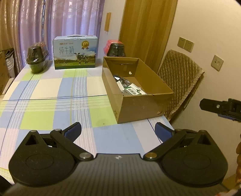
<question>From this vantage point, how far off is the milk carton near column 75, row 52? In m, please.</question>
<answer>0.612 metres</answer>
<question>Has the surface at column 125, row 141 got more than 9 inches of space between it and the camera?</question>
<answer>yes</answer>
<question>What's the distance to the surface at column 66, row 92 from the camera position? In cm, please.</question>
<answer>49.4 centimetres</answer>
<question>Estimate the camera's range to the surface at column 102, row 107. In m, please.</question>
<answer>0.459 metres</answer>
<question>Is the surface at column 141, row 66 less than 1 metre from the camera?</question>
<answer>yes</answer>
